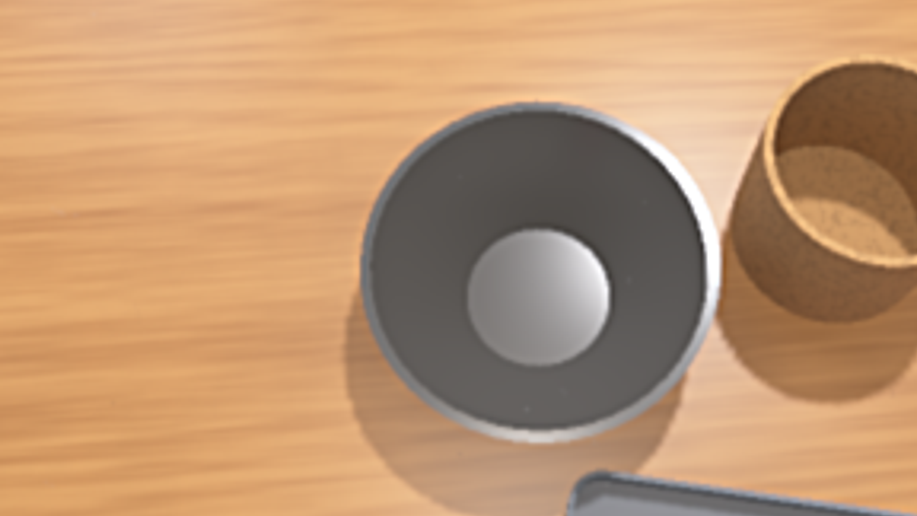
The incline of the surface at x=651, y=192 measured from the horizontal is 54°.
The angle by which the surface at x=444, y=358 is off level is 51°.
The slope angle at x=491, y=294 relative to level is 0°.
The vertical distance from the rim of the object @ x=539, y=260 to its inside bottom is 4.6 cm.
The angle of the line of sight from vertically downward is 20°.
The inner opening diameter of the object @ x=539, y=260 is 13.1 cm.
